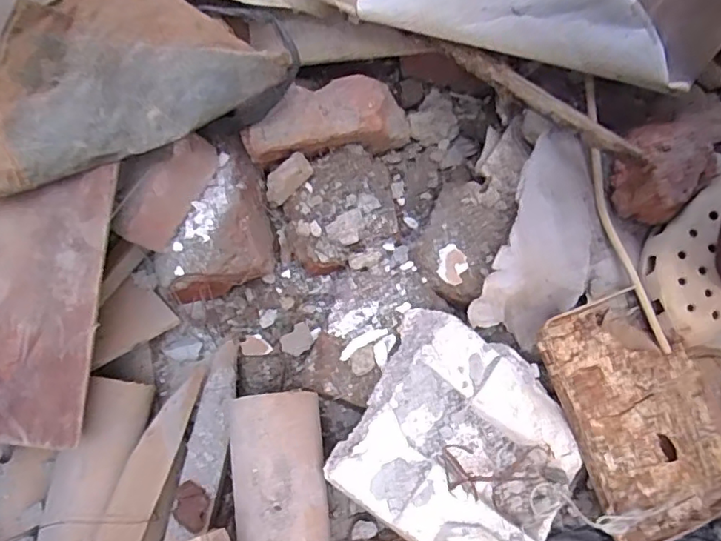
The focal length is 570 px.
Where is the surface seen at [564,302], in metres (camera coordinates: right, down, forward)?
(0.180, 0.031, 0.498)

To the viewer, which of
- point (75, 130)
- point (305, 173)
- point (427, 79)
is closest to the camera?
point (75, 130)

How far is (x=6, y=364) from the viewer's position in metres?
0.40

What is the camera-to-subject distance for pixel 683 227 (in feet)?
1.61

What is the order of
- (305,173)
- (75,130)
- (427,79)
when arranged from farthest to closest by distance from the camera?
1. (427,79)
2. (305,173)
3. (75,130)

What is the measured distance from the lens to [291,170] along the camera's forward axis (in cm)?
49.1

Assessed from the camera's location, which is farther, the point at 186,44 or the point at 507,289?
the point at 507,289

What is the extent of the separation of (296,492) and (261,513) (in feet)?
0.09

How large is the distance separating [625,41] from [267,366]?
391 millimetres

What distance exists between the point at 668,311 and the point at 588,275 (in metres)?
0.07

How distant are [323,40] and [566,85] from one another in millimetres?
219

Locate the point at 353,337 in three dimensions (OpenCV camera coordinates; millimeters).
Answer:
(-5, 57, 464)

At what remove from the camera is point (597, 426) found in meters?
0.43

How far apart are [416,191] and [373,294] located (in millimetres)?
127

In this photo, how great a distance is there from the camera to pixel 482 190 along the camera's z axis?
50.2 centimetres

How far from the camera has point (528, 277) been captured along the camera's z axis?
47.8 cm

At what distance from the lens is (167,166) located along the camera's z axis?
0.47 metres

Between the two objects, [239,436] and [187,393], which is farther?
[187,393]

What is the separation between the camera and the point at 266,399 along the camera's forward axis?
1.361ft

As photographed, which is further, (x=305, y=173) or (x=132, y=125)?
(x=305, y=173)

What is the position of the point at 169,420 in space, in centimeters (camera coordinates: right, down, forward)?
(-15.1, 12.1, 44.6)

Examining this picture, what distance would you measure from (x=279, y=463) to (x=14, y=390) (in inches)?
7.38

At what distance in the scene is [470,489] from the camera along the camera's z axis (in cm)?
38.3
